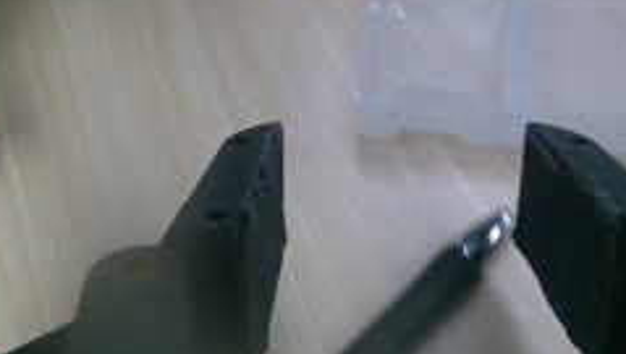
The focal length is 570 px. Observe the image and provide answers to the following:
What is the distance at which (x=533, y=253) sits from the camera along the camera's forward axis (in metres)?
0.094

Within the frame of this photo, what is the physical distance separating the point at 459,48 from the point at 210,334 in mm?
124

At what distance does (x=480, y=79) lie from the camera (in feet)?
0.528

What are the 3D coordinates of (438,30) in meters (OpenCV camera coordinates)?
(0.039, -0.046, 0.173)

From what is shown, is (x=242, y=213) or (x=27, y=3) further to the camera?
(x=27, y=3)

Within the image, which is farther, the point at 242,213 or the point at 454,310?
the point at 454,310

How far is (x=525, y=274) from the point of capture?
0.441 feet

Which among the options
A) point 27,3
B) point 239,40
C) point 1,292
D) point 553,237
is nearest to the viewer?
point 553,237

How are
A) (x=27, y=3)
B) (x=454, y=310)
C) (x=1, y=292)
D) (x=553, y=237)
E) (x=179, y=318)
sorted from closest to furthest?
(x=179, y=318) < (x=553, y=237) < (x=454, y=310) < (x=1, y=292) < (x=27, y=3)

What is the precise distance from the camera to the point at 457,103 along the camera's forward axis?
0.159m

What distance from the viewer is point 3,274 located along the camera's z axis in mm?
161

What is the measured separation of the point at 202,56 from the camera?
18.5 cm

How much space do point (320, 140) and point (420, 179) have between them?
3.1cm

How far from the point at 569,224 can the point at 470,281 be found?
5.3 cm

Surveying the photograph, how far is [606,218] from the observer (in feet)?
0.232

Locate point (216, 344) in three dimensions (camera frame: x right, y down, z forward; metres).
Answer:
(-0.012, 0.021, 0.075)

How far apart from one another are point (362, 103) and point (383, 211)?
34 millimetres

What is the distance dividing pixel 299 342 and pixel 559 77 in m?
0.101

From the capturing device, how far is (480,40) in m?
0.168

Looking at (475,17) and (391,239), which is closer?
(391,239)

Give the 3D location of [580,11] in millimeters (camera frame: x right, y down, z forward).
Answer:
(82, -51, 166)

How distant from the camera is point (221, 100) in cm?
17.5

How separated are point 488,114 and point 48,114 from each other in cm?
13.6
